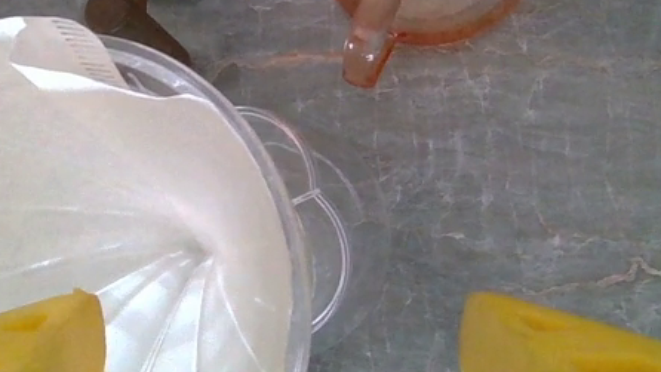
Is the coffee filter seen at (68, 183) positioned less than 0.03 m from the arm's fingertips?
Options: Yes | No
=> No
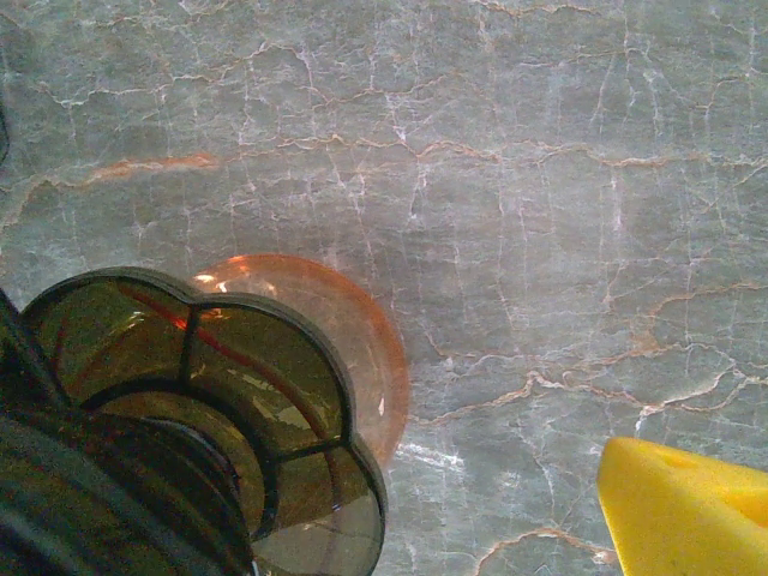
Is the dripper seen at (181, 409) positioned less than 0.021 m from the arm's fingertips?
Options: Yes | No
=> No
